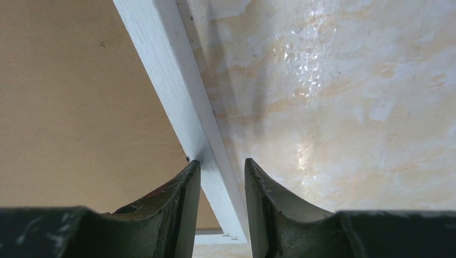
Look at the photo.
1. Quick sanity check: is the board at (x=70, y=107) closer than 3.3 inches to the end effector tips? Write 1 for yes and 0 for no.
0
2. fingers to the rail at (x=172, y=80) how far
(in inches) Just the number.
2.4
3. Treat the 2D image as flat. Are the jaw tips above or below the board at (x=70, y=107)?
below
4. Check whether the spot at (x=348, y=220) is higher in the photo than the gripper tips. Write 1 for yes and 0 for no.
0
